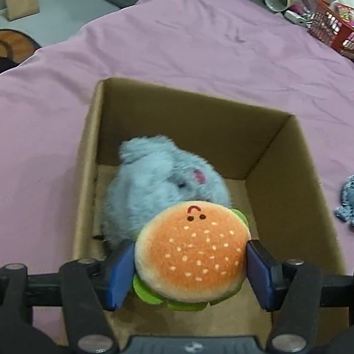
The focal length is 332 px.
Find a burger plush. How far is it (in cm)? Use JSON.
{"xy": [191, 257], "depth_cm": 13.6}
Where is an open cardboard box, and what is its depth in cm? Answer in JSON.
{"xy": [302, 182], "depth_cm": 23.4}
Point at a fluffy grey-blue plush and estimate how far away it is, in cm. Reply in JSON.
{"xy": [161, 177], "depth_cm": 21.1}
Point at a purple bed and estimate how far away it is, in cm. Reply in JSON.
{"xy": [17, 156], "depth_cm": 25.6}
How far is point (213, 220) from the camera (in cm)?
14.8
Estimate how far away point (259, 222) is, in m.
0.29
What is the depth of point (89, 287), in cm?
8.6
